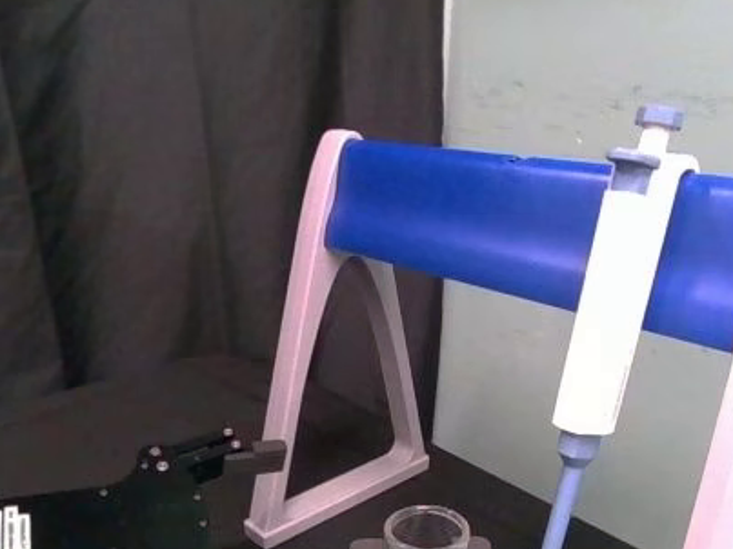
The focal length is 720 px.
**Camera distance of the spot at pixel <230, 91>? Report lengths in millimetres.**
It's 777 mm away.

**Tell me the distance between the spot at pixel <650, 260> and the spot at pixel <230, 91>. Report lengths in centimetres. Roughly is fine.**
Straight line: 58 cm.

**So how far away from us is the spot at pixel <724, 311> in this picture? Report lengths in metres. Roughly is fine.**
Roughly 0.29 m from the viewpoint.

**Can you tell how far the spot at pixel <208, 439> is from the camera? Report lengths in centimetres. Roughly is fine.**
Depth: 38 cm.

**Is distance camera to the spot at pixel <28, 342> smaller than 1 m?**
Yes

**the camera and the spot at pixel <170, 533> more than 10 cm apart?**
Yes

